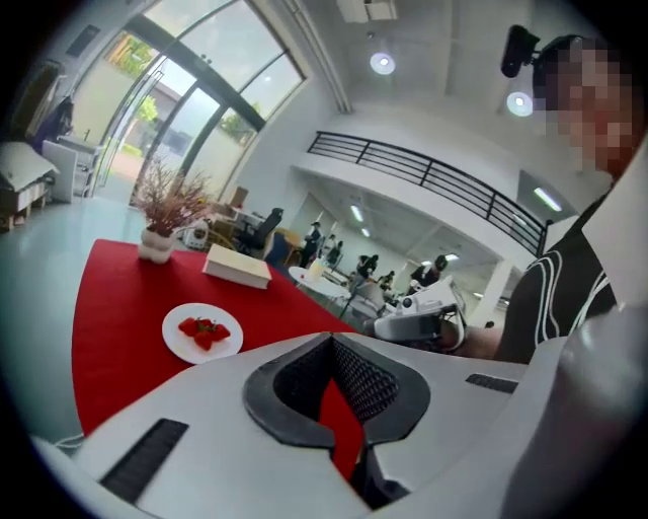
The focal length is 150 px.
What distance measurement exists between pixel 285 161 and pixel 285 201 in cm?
112.7

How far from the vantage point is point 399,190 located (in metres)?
2.68

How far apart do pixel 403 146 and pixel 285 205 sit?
11.454 feet

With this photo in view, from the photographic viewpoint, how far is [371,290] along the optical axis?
2.31 m

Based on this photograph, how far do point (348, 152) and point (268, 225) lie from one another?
8.749ft

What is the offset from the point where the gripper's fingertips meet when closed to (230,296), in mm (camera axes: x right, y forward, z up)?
(-281, 269, -57)

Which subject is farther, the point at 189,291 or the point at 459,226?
the point at 459,226

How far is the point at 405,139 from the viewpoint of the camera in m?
2.81

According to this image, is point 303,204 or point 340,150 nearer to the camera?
point 340,150

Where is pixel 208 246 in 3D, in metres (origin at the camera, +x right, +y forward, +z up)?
(-1.877, 2.034, 0.162)

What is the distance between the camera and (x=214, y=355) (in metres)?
0.20

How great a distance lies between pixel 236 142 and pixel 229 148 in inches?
8.12

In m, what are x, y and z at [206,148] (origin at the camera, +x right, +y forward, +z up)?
(-2.340, 2.095, 2.085)

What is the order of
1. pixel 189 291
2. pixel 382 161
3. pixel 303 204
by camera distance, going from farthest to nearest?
pixel 303 204
pixel 382 161
pixel 189 291

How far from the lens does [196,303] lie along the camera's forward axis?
0.27m

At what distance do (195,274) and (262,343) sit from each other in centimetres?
28.2

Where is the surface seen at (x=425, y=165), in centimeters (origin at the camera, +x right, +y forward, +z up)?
(204.8, 262.0, 192.5)

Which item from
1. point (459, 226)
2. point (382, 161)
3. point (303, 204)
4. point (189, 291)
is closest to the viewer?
point (189, 291)

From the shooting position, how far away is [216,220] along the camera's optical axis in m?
2.17

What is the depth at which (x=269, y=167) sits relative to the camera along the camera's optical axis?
10.774ft

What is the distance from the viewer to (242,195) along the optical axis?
2.67 m

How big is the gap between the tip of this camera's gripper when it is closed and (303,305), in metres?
0.49

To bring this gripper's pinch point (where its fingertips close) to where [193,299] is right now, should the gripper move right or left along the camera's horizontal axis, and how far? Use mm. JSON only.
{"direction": "left", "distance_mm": 322}

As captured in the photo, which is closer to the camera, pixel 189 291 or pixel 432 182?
pixel 189 291

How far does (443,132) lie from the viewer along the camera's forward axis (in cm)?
243.6

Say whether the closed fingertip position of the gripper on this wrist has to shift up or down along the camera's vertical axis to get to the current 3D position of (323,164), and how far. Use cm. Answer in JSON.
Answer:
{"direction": "up", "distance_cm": 230.1}

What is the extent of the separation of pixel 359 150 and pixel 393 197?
62.68 inches
